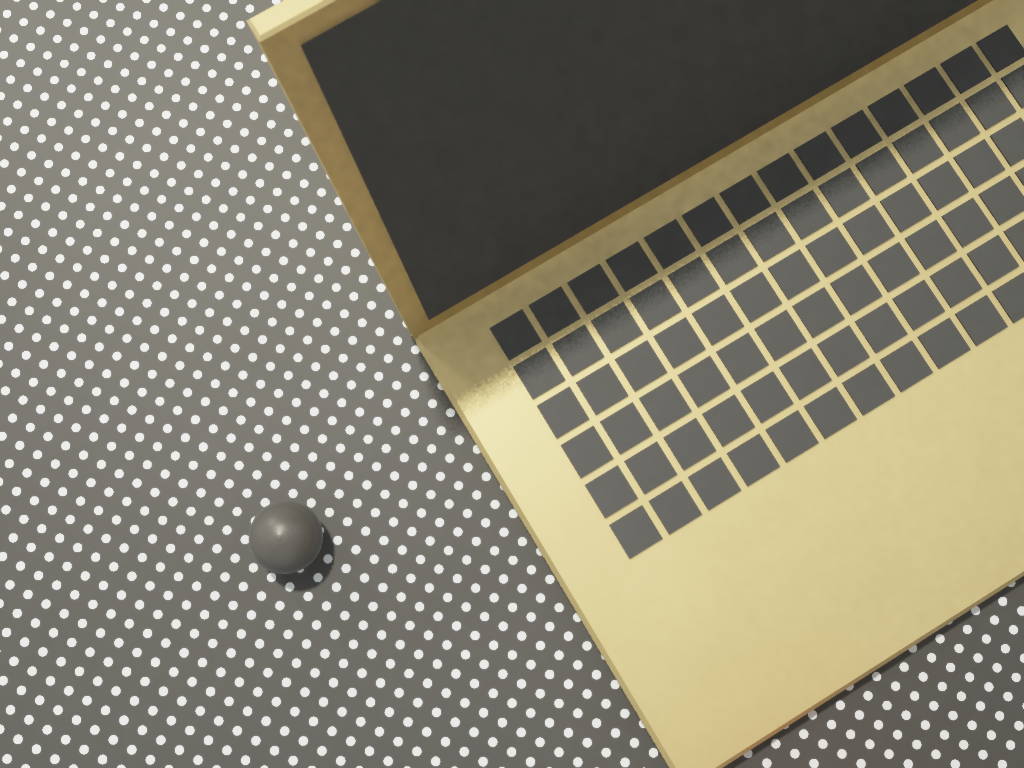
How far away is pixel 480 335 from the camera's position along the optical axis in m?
0.458

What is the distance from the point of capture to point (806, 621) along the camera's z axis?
17.42 inches

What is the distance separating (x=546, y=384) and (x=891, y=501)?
5.88 inches

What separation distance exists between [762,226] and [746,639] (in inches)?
6.75

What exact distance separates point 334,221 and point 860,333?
0.229m

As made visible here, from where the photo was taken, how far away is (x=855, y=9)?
422mm

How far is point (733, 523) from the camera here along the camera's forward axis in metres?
0.448

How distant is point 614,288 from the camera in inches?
18.12

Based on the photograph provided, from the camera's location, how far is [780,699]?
0.438m

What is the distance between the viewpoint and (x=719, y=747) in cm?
43.5

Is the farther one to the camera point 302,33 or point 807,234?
point 807,234

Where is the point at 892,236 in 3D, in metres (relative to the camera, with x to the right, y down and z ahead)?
(0.161, -0.062, 0.465)

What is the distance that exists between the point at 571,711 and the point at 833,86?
285 mm

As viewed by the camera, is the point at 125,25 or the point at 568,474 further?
the point at 125,25

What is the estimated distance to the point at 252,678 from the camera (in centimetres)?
44.9

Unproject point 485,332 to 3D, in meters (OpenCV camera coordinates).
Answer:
(-0.011, -0.022, 0.458)

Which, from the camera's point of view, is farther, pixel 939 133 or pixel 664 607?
pixel 939 133

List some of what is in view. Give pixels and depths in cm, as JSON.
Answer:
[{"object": "ball", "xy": [285, 537], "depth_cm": 42.8}]
